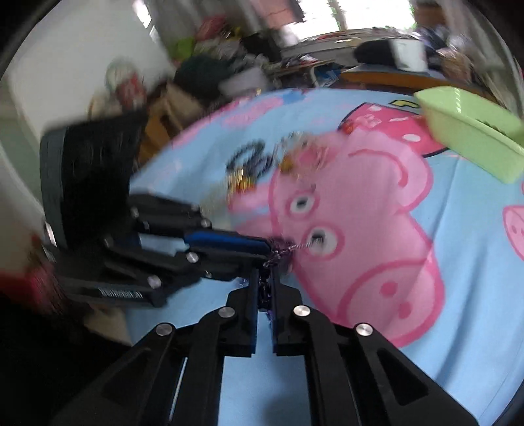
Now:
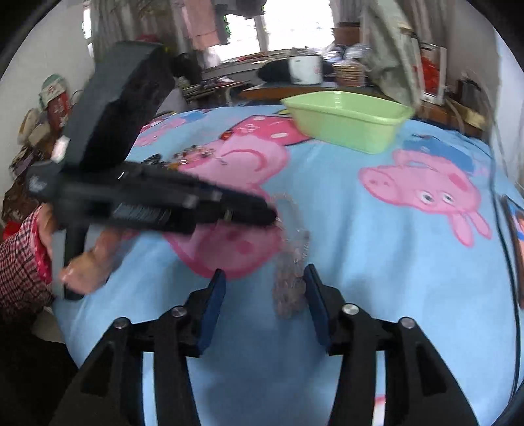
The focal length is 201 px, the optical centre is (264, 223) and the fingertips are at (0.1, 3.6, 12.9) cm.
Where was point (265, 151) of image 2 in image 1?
[403, 159]
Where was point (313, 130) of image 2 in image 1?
[451, 140]
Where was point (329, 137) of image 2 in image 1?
[467, 152]
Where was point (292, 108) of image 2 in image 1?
[428, 107]
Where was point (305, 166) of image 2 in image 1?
[454, 193]
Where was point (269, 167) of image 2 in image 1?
[414, 185]
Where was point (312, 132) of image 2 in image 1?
[449, 141]
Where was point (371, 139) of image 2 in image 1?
[509, 169]
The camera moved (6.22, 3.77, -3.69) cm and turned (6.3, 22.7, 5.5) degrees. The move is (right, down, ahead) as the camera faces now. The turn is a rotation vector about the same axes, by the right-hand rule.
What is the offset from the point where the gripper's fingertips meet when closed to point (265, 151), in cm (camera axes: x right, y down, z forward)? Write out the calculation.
Same point in image 1: (403, 159)
Lens distortion: too large to triangulate
Estimated depth: about 25.0 cm
Right of the camera: about 0.2 cm
Down from the camera: about -9.4 cm
From the fingertips = (right, down, depth) - fingertips = (0.2, -9.4, 25.0) - (0.1, 3.6, 12.9) = (0.1, -13.0, 12.1) cm
Is that point where the fingertips would close? no
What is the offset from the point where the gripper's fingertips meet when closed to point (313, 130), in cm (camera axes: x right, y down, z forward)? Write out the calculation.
Same point in image 1: (451, 140)
Lens distortion: too large to triangulate
Estimated depth: about 24.9 cm
Right of the camera: about 6.8 cm
Down from the camera: about -12.7 cm
From the fingertips = (right, down, depth) - fingertips = (6.8, -12.7, 24.9) - (0.1, 3.6, 12.9) = (6.7, -16.3, 12.0) cm
Is that point where the fingertips would close? no
